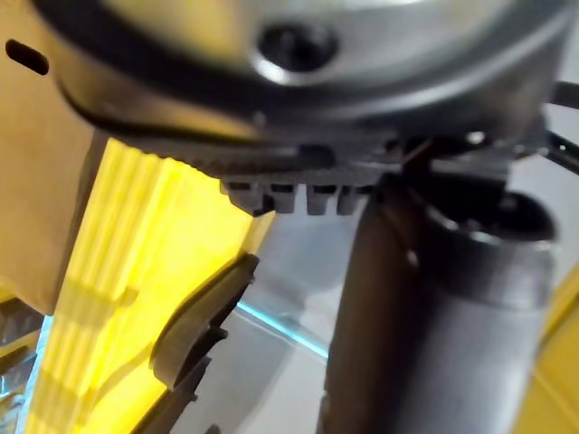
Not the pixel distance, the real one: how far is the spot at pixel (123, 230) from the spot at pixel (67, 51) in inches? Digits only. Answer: 7.0
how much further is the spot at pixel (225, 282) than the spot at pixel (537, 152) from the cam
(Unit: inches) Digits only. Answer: 14.1
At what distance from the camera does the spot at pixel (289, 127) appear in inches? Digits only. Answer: 1.9
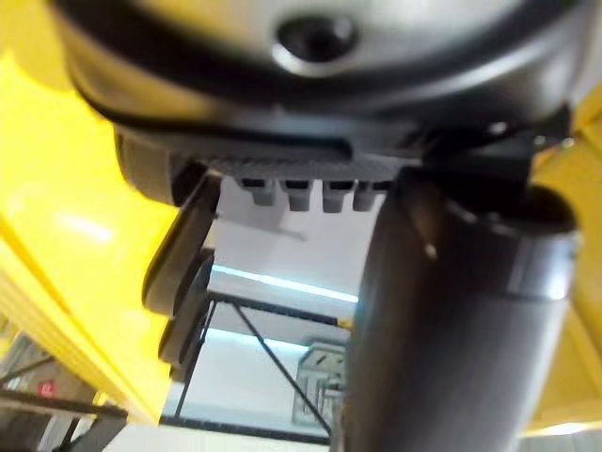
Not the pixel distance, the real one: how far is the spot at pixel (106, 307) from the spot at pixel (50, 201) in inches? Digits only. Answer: 6.8
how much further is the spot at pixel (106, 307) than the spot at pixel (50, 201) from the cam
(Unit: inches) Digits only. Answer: 5.1
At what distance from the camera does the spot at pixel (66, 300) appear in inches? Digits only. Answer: 8.9
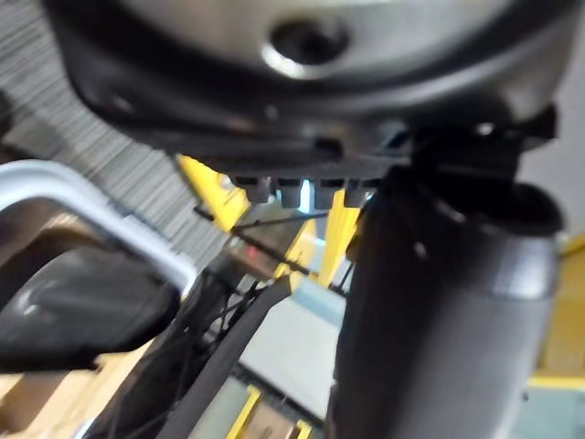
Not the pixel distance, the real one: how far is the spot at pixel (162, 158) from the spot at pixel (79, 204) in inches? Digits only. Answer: 36.3
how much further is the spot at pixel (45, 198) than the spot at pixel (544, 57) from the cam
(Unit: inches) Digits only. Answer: 9.0
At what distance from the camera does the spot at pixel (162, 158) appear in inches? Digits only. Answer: 44.0
